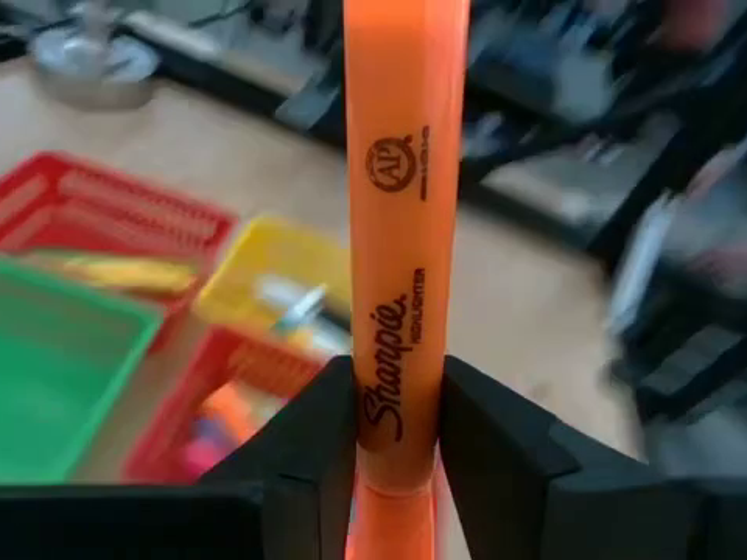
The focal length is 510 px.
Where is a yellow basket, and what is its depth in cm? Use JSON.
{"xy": [280, 249], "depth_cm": 39.8}
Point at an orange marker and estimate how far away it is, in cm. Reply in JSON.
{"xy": [405, 33], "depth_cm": 6.0}
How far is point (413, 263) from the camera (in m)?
0.074
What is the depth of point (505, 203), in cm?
63.3
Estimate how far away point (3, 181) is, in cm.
33.7
